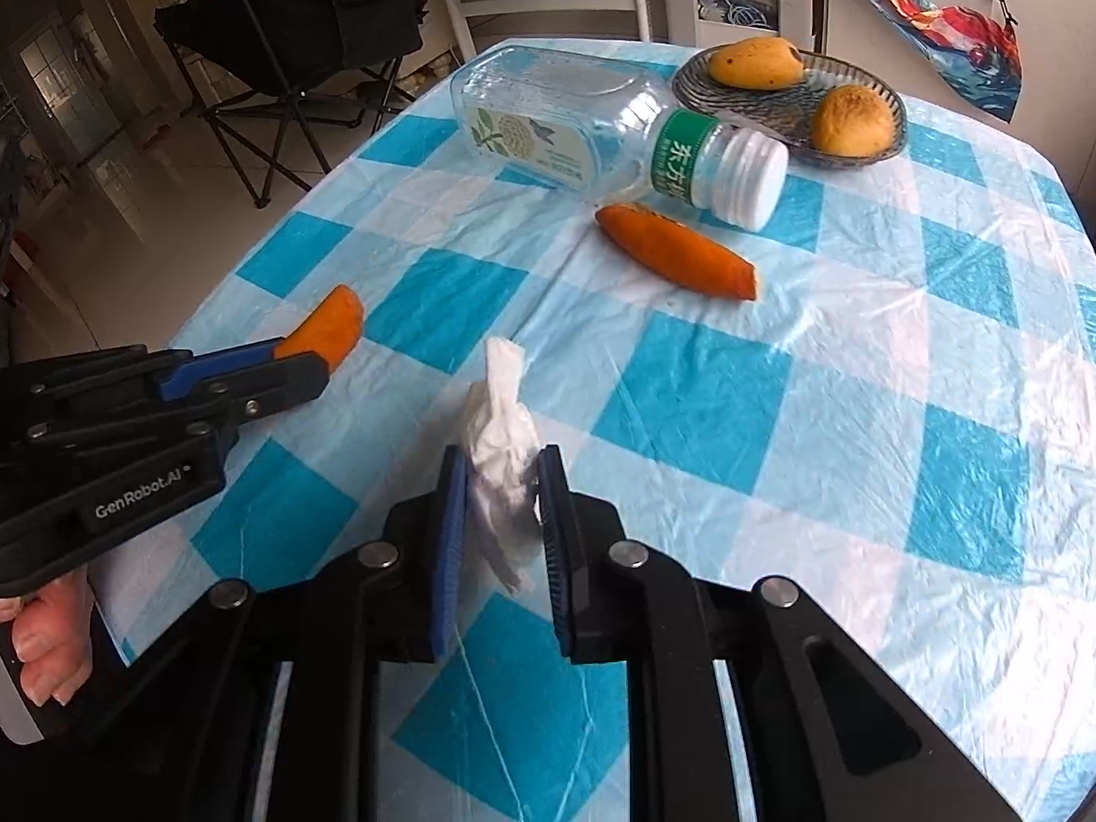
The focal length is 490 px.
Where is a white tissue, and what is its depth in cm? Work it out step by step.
Position in the image: (501, 442)
Endpoints: (472, 469), (535, 460)
Apparent size = sqrt((535 - 472)**2 + (469 - 460)**2) = 64 px
Physical size ~ 1.6 cm
Distance from the camera = focal length * physical size / apparent size = 490 * 1.6 / 64 = 12.2 cm
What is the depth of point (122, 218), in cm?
177.2
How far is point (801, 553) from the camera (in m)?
0.11
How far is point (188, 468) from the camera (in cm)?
9.7
